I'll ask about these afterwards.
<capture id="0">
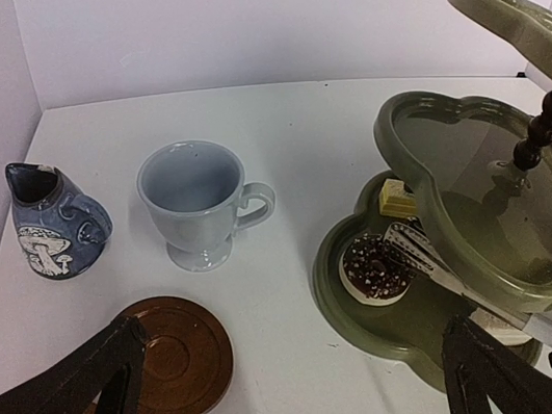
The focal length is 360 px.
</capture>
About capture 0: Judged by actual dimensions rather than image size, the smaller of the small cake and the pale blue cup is the small cake.
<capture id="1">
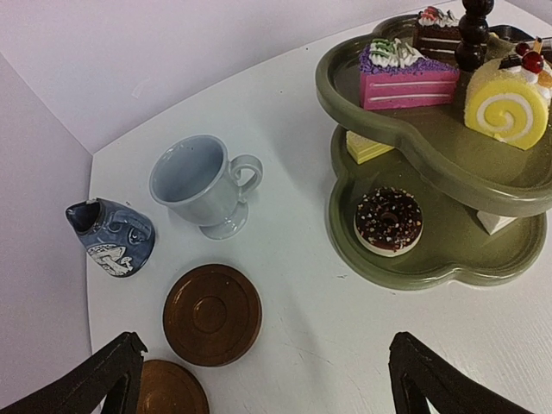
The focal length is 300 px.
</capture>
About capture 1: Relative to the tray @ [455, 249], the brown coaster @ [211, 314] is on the left in the image.
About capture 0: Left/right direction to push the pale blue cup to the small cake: right.
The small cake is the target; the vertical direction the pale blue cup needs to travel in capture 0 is down.
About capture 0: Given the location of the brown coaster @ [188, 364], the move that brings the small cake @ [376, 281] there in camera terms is 0.15 metres left, 0.05 metres down and 0.06 metres back.
